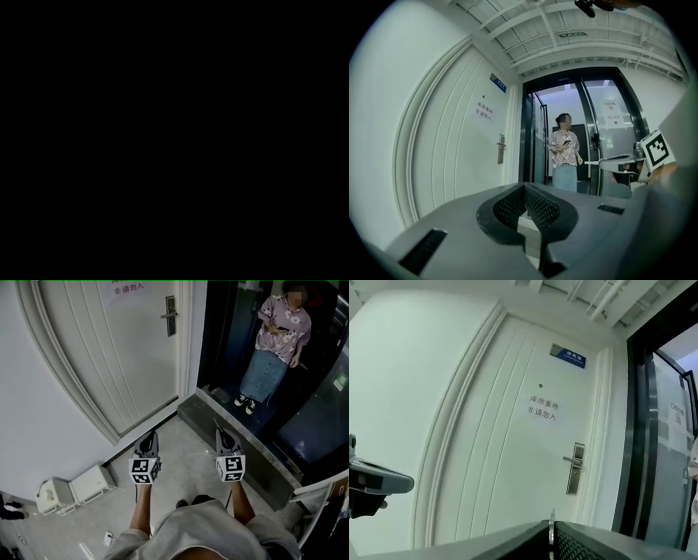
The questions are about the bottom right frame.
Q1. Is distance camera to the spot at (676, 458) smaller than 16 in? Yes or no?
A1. no

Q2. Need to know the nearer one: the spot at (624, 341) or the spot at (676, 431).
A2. spot at (676, 431)

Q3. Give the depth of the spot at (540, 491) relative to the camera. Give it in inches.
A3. 31.6

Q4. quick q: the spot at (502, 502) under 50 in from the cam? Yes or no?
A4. yes

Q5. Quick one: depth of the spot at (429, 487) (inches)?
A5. 27.4

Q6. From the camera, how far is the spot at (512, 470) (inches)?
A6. 32.2

